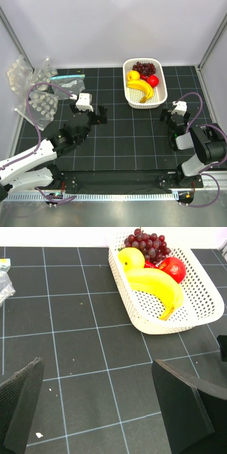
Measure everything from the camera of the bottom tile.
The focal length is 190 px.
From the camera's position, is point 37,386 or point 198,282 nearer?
point 37,386

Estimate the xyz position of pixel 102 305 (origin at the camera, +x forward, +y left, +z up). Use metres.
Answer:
(0.483, 0.028, 0.092)

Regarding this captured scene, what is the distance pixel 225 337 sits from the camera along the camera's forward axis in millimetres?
438

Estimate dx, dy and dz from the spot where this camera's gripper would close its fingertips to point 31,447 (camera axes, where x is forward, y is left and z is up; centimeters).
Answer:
(15.3, 12.5, -16.1)

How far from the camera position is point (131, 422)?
0.360 metres

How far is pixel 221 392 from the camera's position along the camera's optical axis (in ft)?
0.267

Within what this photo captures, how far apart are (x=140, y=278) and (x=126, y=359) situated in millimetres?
213

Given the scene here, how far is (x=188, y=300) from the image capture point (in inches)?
20.88

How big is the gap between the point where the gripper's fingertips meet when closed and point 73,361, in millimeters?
256

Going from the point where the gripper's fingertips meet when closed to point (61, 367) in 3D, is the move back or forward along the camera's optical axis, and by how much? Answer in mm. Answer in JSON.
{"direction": "forward", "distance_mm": 231}

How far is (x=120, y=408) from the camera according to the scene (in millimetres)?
369

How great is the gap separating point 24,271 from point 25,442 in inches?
18.90

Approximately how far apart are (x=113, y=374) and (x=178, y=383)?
0.996ft

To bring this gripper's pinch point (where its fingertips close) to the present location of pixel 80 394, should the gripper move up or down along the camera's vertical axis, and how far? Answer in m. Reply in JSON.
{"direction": "down", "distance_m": 0.088}

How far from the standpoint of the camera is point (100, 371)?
396 millimetres

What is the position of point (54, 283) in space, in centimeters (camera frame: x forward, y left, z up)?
(48.0, 15.5, 14.9)

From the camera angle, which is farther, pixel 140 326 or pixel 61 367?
pixel 140 326

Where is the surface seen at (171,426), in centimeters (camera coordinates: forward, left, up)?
(11.4, -3.5, -5.2)

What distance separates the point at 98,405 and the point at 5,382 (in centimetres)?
28.7

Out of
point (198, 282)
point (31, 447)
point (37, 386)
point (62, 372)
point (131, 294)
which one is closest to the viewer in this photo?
point (37, 386)

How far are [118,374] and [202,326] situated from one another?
28.9cm

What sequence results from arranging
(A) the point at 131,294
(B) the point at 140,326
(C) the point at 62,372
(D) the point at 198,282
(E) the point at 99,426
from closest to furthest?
(E) the point at 99,426, (C) the point at 62,372, (A) the point at 131,294, (B) the point at 140,326, (D) the point at 198,282

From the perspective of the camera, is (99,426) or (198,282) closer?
(99,426)

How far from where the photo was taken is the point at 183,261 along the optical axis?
545mm

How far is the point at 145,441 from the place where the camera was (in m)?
0.350

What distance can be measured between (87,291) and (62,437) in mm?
349

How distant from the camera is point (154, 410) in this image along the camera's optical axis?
1.256 feet
